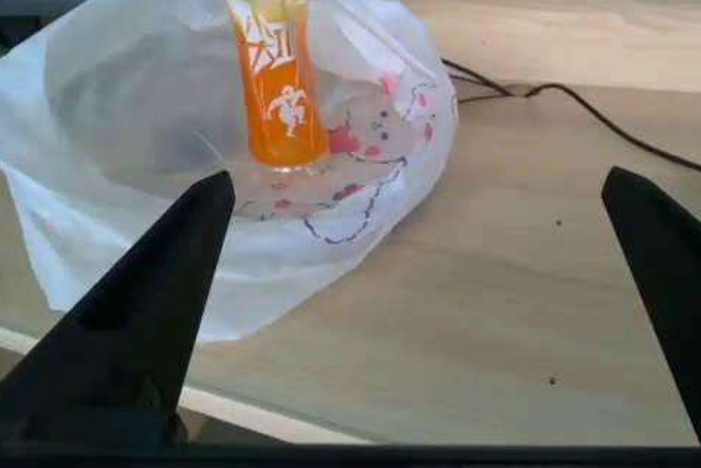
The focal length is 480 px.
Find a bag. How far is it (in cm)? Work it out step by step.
Pixel: (111, 110)
Opposite edges: (24, 236), (429, 33)
Size in pixels = √((429 − 24)² + (236 − 33)²) = 453 px
Real size ≈ 32.3 cm
Distance = focal length × real size ÷ size in pixels = 480 × 32.3 ÷ 453 = 34.2 cm
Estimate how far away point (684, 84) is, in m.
0.557
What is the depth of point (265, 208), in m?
0.378
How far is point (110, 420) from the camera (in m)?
0.060
